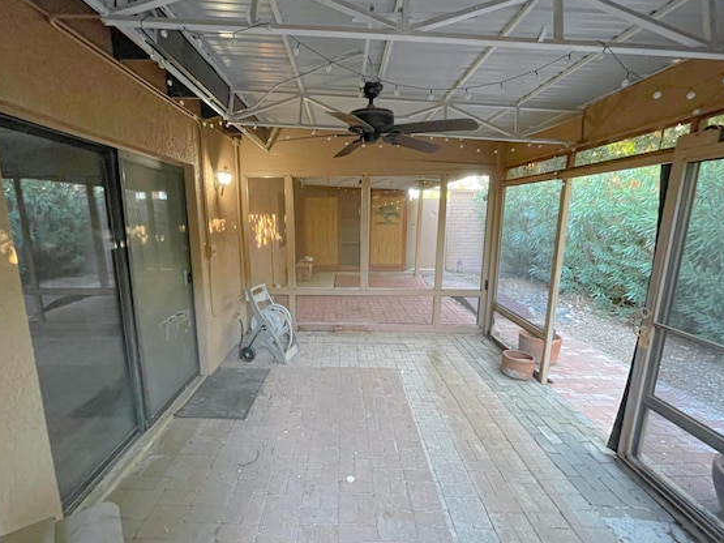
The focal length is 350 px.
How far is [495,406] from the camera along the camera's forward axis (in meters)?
3.42

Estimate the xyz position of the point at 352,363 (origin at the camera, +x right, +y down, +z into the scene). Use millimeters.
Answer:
(-129, 1184, 4362)

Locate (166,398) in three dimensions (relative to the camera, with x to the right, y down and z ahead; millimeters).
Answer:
(-1839, 1198, 3087)

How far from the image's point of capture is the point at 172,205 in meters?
3.27

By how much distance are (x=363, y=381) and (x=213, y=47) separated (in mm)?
3360

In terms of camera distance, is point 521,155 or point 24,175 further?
point 521,155

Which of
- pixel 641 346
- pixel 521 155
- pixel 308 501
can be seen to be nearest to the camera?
pixel 308 501

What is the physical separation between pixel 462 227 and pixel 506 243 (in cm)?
72

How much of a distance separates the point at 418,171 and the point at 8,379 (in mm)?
4868

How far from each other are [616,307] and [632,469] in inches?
173

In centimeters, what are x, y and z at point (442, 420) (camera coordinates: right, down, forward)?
(72, 136, 314)

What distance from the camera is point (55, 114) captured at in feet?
5.74

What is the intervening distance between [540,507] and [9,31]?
12.6ft

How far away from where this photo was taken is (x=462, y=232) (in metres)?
5.59

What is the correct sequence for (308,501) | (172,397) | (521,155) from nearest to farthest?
(308,501) < (172,397) < (521,155)

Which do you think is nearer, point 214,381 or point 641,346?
point 641,346

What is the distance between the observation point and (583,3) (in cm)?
196

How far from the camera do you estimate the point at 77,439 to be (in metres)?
2.05

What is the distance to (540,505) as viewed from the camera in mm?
2236

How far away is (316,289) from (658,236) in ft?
13.4

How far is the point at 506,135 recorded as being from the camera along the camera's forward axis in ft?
12.6

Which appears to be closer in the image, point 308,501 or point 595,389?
point 308,501

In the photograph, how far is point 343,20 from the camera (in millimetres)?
2174
